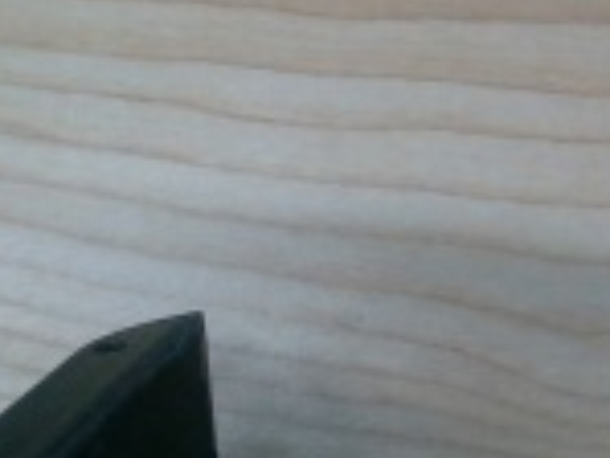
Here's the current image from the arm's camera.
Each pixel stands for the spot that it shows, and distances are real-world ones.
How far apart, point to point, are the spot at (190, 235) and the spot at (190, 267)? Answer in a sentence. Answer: From the spot at (190, 235) to the spot at (190, 267) it is 0.005 meters.
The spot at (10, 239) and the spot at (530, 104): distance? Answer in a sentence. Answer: The distance separating the spot at (10, 239) and the spot at (530, 104) is roughly 0.073 meters.
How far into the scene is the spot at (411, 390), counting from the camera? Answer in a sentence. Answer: Along the camera's viewing axis, the spot at (411, 390) is 0.104 meters out.
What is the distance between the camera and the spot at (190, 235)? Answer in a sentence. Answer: The photo places the spot at (190, 235) at a depth of 0.123 meters.
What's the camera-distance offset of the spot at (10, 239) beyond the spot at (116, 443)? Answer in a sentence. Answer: How much farther the spot at (10, 239) is than the spot at (116, 443) from the camera: 0.056 meters.
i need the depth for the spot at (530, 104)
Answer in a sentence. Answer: The distance from the camera to the spot at (530, 104) is 0.125 meters.
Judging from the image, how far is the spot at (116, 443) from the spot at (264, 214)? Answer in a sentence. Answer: The spot at (116, 443) and the spot at (264, 214) are 0.054 meters apart.
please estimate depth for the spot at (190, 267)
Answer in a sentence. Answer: The estimated depth of the spot at (190, 267) from the camera is 0.120 meters.
